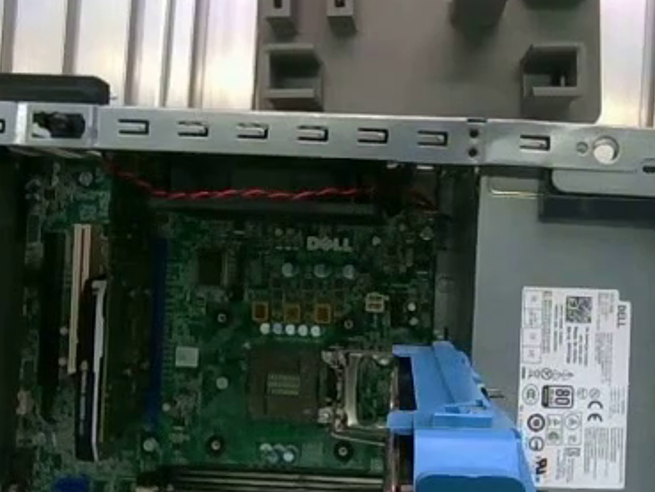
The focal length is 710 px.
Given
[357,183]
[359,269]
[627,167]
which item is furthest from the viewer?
[359,269]

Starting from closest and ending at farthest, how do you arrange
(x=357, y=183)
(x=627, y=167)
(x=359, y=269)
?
(x=627, y=167), (x=357, y=183), (x=359, y=269)

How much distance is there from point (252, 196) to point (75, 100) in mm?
92

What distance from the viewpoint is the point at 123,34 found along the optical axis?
45.2cm

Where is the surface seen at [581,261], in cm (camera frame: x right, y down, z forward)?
(9.8, 0.6, 26.4)

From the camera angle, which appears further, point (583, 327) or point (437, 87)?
point (437, 87)

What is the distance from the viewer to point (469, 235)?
29.8cm

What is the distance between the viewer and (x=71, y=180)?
0.433 m

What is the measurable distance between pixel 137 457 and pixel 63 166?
17.7 cm

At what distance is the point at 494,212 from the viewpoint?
26.8 centimetres

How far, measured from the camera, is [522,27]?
42.0cm

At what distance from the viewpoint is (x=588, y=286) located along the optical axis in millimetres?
264

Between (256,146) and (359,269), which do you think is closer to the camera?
(256,146)

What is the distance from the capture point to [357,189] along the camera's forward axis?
0.276m

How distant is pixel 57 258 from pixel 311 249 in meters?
0.148

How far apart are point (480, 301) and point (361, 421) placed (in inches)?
6.53

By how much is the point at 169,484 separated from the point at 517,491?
1.121 feet

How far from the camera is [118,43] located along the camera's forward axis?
1.484 ft

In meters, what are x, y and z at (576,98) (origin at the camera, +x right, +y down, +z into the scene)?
(0.140, -0.083, 0.386)

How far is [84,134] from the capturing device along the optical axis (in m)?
0.270

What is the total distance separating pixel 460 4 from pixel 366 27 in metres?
0.060

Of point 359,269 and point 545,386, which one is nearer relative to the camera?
point 545,386

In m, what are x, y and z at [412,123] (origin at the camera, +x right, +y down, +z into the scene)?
(0.032, -0.045, 0.258)
